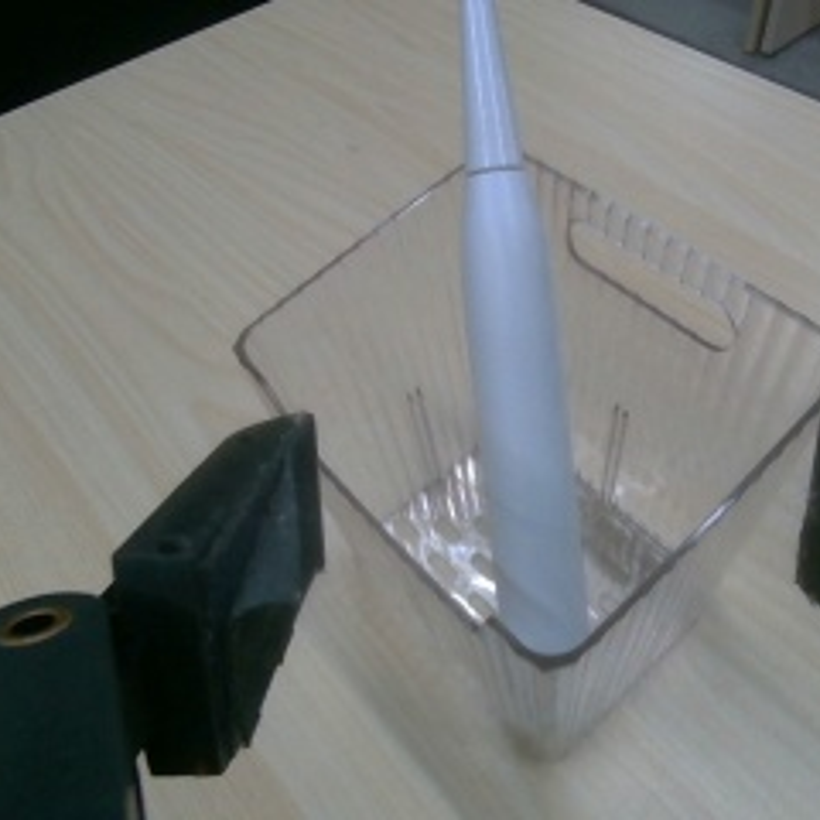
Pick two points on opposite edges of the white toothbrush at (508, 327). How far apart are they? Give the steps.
Physical size: about 2.0 cm
Edge pixels: (470, 332), (555, 323)
Apparent size = sqrt((555 - 470)^2 + (332 - 323)^2) = 85 px
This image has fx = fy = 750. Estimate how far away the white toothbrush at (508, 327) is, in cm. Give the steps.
Distance = focal length * physical size / apparent size = 750 * 2.0 / 85 = 17.6 cm
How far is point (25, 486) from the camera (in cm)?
27.7
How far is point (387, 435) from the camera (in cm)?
23.4
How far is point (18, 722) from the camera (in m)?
0.052
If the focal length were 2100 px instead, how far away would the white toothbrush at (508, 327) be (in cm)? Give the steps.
Distance = focal length * physical size / apparent size = 2100 * 2.0 / 85 = 49.4 cm
